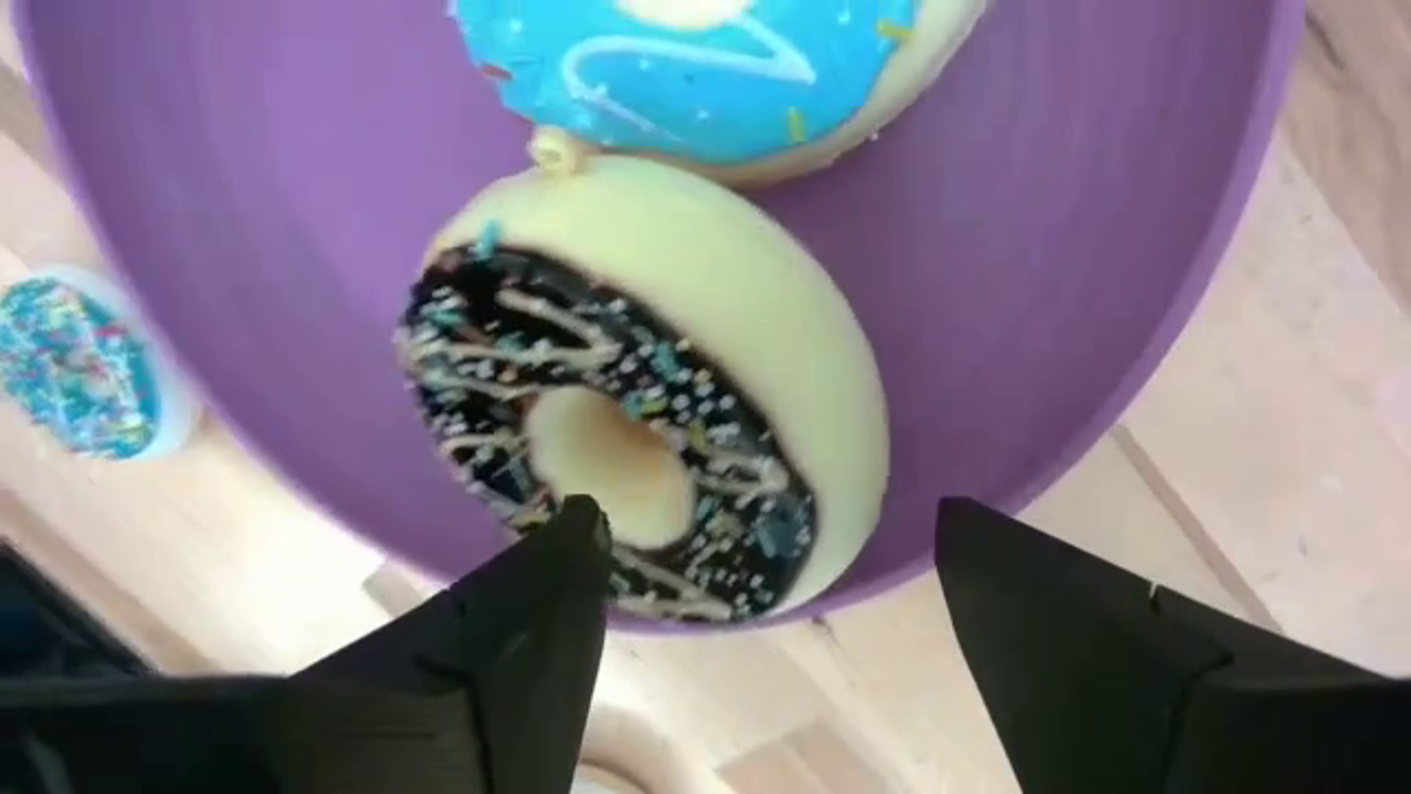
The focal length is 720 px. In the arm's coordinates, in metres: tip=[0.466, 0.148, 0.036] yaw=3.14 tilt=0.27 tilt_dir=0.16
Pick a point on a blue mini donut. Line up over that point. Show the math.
Blue mini donut: pixel (722, 95)
Going straight down, the gripper lands at: (781, 524)
Gap right in the picture ≈ -0.011 m
Gap up in the picture ≈ 0.060 m
Picture right, in the arm's axes = (cos(yaw), sin(yaw)) = (cos(3.14), sin(3.14)) = (-1.000, 0.002)
Picture up, in the arm's axes = (-sin(yaw), cos(yaw)) = (-0.002, -1.000)
Move = gap right × picture right + gap up × picture up = -0.011 × (-1.000, 0.002) + 0.060 × (-0.002, -1.000) = (0.011, -0.060) m
Goal = tip + move = (0.466, 0.148) + (0.011, -0.060) = (0.477, 0.088) m
Length of the move = √(0.011² + (-0.060)²) = 0.061 m
Lined up before the move (within 0.02 m)? 0.061 ≥ 0.02, so no
